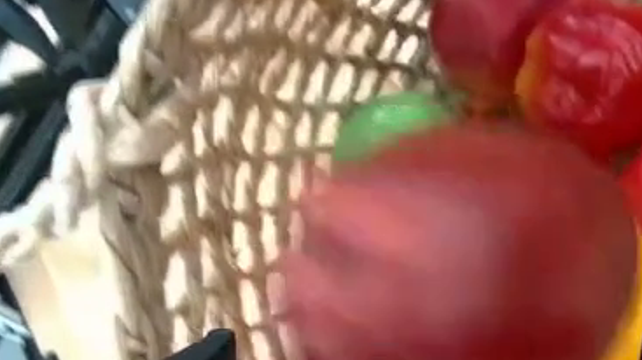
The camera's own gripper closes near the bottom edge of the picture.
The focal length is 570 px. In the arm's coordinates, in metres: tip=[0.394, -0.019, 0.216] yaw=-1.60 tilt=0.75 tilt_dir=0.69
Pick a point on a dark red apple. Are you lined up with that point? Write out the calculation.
Dark red apple: at (408, 304)
Spot straight below the gripper: (477, 351)
Error right in the picture ≈ -0.012 m
Error up in the picture ≈ 0.010 m
Picture right, in the arm's axes = (cos(yaw), sin(yaw)) = (cos(-1.60), sin(-1.60)) = (-0.029, -1.000)
Picture up, in the arm's axes = (-sin(yaw), cos(yaw)) = (1.000, -0.029)
Move = error right × picture right + error up × picture up = -0.012 × (-0.029, -1.000) + 0.010 × (1.000, -0.029) = (0.010, 0.012) m
New position = tip + move = (0.394, -0.019) + (0.010, 0.012) = (0.404, -0.007) m
Distance to move = √(0.010² + 0.012²) = 0.016 m
Lined up (within 0.02 m)? 0.016 < 0.02, so yes
